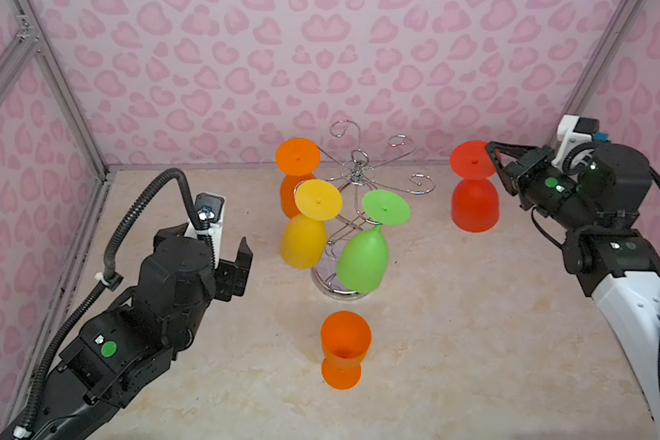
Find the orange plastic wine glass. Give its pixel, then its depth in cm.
(344, 332), 77.6 cm
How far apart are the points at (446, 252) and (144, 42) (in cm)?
80.9
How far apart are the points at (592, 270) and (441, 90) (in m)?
0.65
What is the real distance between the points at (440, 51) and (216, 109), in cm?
53.3
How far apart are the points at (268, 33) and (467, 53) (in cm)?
43.8
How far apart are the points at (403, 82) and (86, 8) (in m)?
0.69
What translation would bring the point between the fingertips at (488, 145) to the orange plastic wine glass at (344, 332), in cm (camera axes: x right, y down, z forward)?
-22.2, 30.7, 4.4
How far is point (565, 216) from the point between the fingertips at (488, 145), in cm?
17.0
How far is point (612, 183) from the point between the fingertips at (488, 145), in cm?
21.8
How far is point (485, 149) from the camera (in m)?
0.73
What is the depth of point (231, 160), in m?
1.25
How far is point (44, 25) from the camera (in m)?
0.95
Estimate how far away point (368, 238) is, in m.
0.74
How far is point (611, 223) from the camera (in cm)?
56.2
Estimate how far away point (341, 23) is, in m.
0.98
